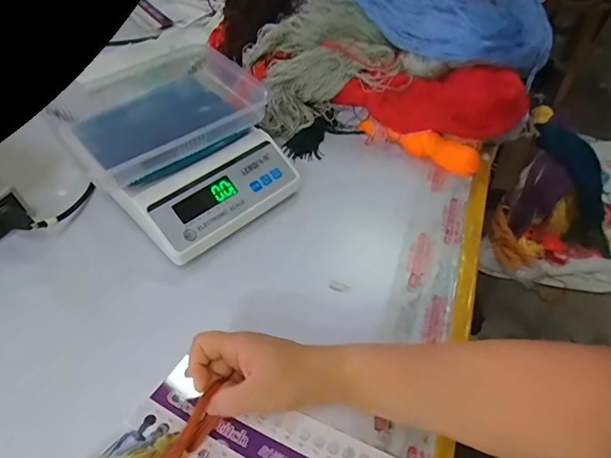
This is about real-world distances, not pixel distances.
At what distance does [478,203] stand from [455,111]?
134 millimetres

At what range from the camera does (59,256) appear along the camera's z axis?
51.5cm

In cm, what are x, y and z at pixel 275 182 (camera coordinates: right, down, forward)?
(-3.7, -5.8, 54.3)

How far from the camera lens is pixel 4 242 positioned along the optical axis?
1.672ft

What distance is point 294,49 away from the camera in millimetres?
627

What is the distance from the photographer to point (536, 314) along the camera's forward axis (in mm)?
1143

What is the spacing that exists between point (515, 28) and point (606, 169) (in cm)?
121.3

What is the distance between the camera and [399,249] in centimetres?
51.7

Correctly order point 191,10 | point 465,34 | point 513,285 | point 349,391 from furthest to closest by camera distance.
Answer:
point 513,285, point 191,10, point 465,34, point 349,391

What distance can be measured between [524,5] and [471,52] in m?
0.13

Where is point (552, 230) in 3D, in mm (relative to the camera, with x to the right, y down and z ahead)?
(695, 5, 1234)

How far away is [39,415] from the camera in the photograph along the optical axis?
1.604ft

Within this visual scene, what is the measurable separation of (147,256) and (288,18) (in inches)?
15.32

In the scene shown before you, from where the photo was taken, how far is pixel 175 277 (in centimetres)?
51.9

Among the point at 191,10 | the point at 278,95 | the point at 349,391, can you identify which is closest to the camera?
the point at 349,391

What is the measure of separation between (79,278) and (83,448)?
0.19 metres

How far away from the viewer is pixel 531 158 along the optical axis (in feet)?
4.04

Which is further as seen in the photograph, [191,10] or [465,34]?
[191,10]

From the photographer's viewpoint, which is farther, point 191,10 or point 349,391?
point 191,10

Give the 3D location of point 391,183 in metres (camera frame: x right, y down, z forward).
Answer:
(0.114, -0.060, 0.581)

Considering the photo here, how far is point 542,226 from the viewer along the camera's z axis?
124.9 centimetres

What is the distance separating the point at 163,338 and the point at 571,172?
1.23m

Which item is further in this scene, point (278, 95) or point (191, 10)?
point (191, 10)
